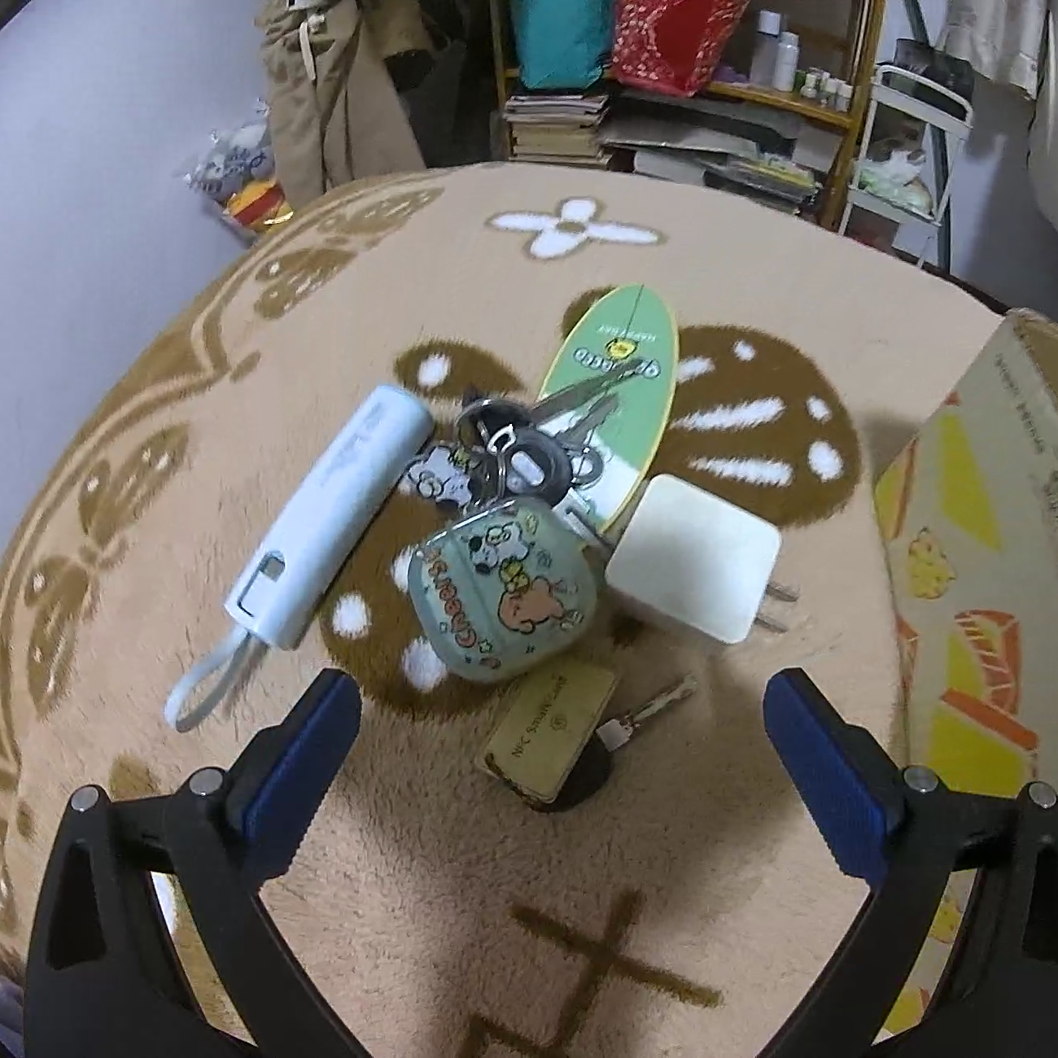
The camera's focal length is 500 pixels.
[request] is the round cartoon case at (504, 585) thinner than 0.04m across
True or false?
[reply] false
